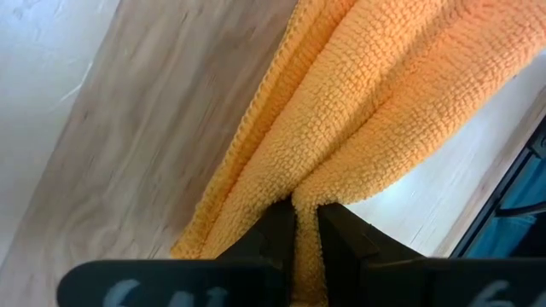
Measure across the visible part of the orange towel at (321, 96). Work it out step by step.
True span ≈ 5.4 cm
Opposite edges: (273, 56), (409, 170)
Apparent span = √((409 − 273)² + (170 − 56)²) = 177 px
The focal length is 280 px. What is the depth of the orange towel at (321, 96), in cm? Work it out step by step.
Depth = focal length × true span ÷ apparent span = 280 × 5.4 ÷ 177 = 8.5 cm
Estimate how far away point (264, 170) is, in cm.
8.3
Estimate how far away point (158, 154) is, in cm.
7.4
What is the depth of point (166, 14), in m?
0.06
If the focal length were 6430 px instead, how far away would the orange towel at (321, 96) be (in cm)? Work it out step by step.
Depth = focal length × true span ÷ apparent span = 6430 × 5.4 ÷ 177 = 196.2 cm
